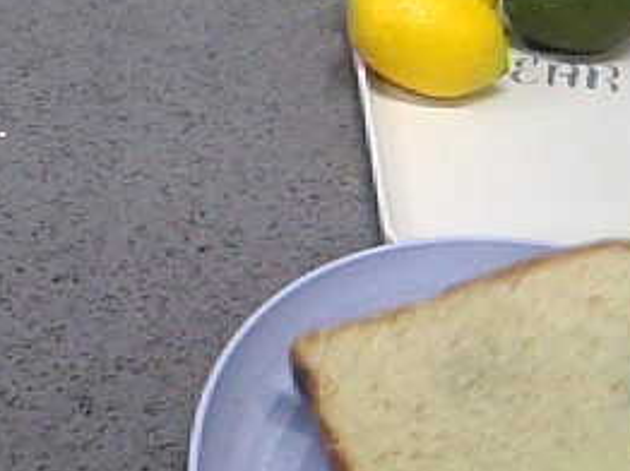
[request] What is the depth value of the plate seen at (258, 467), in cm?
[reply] 35.6 cm
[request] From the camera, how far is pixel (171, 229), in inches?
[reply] 18.0 in
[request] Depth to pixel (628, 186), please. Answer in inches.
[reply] 20.9 in
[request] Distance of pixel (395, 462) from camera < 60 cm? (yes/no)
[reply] yes
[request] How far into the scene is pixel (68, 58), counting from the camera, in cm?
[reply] 55.5 cm
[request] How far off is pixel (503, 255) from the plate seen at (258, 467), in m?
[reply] 0.124 m
